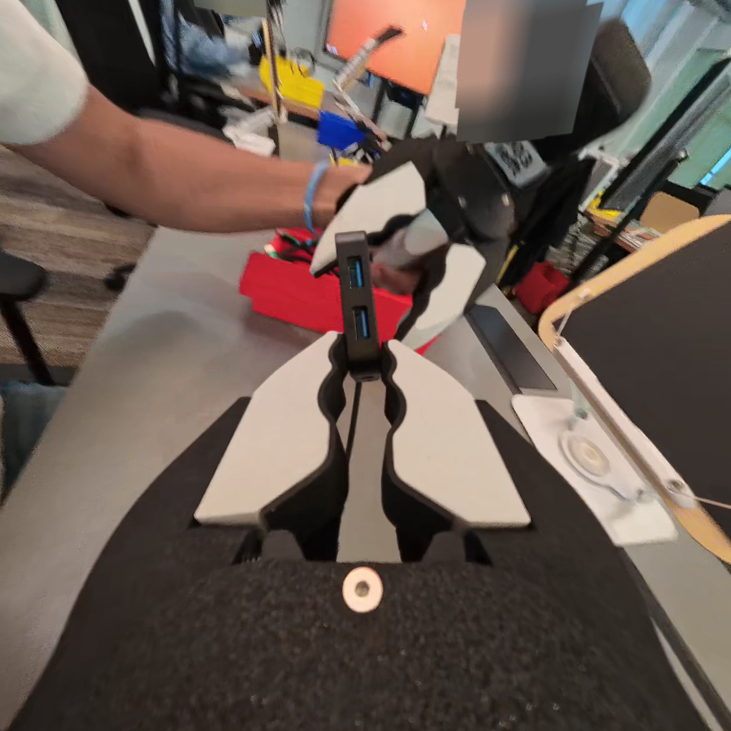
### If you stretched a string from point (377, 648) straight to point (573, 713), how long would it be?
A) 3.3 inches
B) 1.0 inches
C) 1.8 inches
B) 1.0 inches

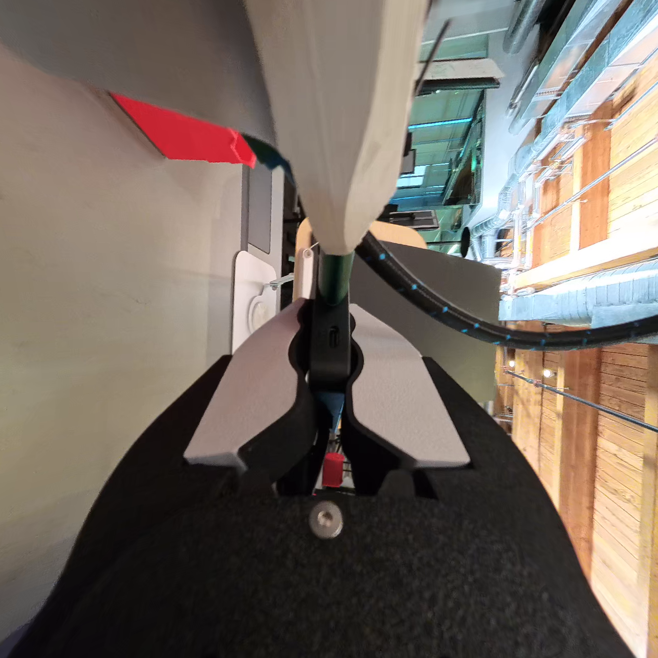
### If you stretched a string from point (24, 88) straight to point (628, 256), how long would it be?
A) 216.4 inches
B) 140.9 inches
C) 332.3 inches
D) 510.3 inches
B) 140.9 inches

